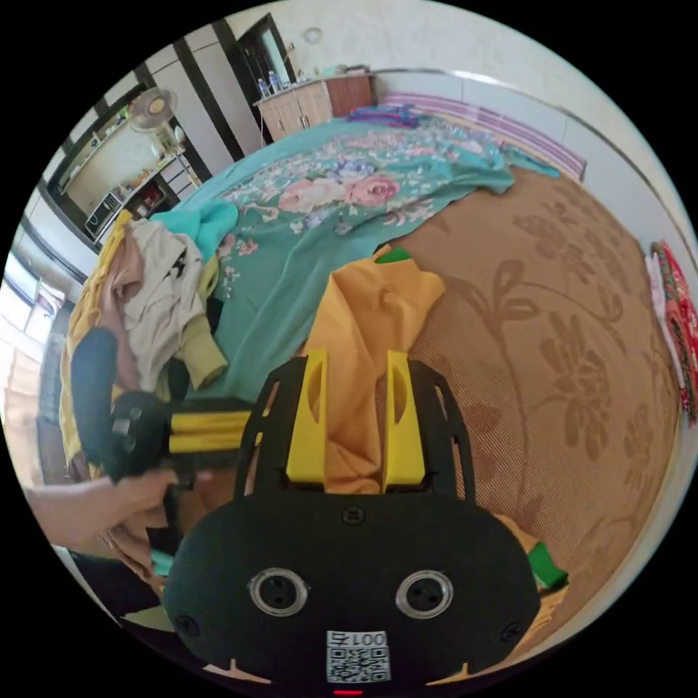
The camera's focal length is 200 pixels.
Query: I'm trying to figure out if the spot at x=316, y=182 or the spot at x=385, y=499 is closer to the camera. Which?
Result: the spot at x=385, y=499
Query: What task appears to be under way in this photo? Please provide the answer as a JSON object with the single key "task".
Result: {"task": "handling clothes on a bed, possibly to fold or sort them"}
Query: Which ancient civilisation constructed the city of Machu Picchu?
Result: The Inca civilisation
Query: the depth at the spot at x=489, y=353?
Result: 23.0 cm
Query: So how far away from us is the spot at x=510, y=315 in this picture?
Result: 24.0 cm
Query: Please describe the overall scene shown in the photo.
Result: The wide-angle view shows a bedroom in which a black and yellow gripper is positioned over an orange garment on a bed. The bed is partly covered by a teal floral sheet and partly by a brown patterned surface, with a pile of clothes on the left. A fan, cabinets and shelving are visible in the background.
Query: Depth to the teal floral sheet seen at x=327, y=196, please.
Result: 37.0 cm
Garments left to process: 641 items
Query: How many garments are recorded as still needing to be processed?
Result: There are 641 items left to process.
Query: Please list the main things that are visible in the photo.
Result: Gripper, orange garment, clothes pile, floral sheet, brown patterned surface, fan, cabinets, a person's arm
